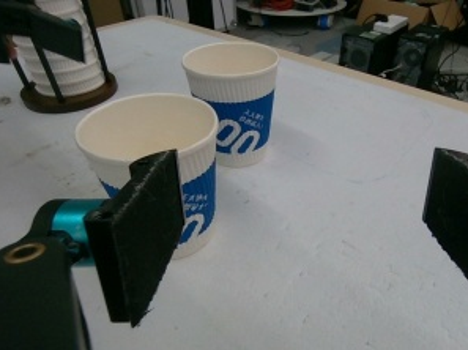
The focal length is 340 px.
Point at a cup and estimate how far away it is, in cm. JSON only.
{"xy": [238, 96], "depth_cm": 26.4}
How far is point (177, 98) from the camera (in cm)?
22.0
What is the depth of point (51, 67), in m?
0.374
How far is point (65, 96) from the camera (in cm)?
39.5
